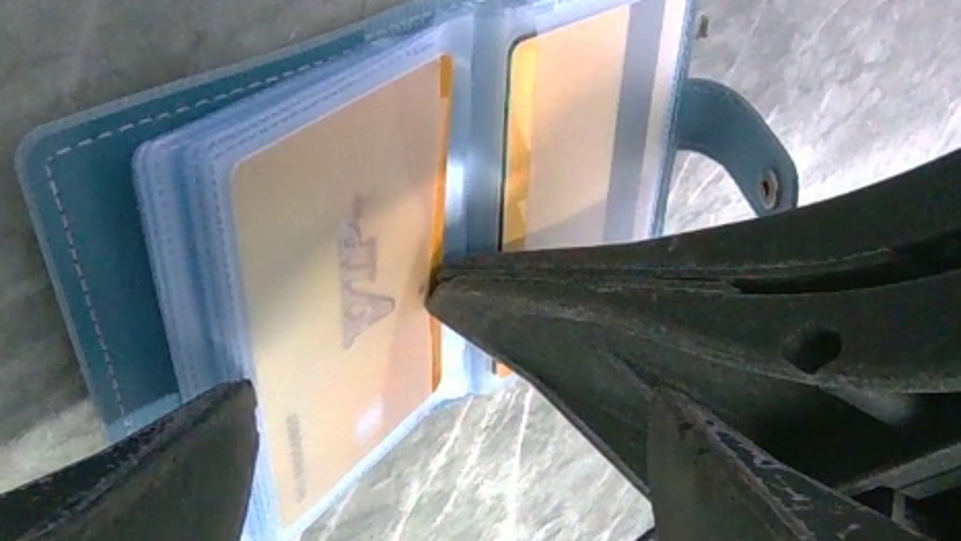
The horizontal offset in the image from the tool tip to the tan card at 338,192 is 0.8 inches left.
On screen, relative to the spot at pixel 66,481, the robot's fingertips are higher.
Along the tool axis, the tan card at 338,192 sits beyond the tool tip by 1.1 inches.
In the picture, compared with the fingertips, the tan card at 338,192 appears higher.
